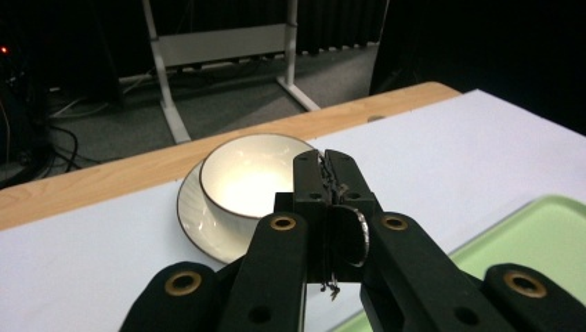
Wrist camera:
What's the length of the vector from the point at (195, 109) to the point at (49, 150)? Measure in feet. Format: JSON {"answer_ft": 2.2}
Depth to the point at (355, 74), please. Measure in feet. Format: JSON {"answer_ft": 7.1}
How far does the point at (49, 150) lie from the point of view of this shot? Measure in feet. Format: JSON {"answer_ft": 4.2}
From the viewpoint of this shot, is the point at (458, 215) under 2 feet away? Format: JSON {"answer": true}
Please report the distance between the lens and the point at (315, 28). Measure in feet. Format: JSON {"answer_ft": 7.4}
the point at (55, 281) vs the point at (138, 87), which is further away
Format: JSON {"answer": "point at (138, 87)"}
What's the depth of the point at (195, 109) in this frame? Measure in feet. Format: JSON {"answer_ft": 5.4}
